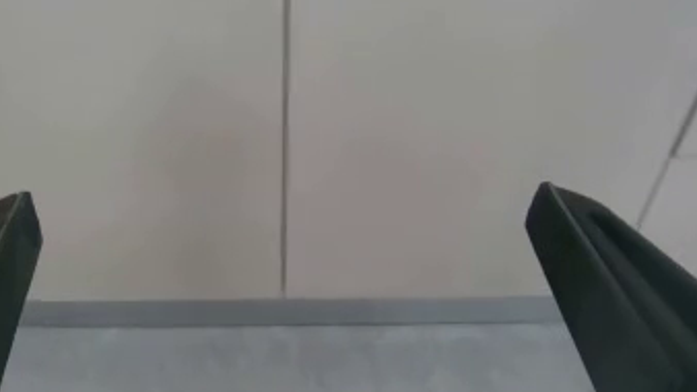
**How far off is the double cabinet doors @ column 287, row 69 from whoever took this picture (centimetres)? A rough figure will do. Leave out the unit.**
64

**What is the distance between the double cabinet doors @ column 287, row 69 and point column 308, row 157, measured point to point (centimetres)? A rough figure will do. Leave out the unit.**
10

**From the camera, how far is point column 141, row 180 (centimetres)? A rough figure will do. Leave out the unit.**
69

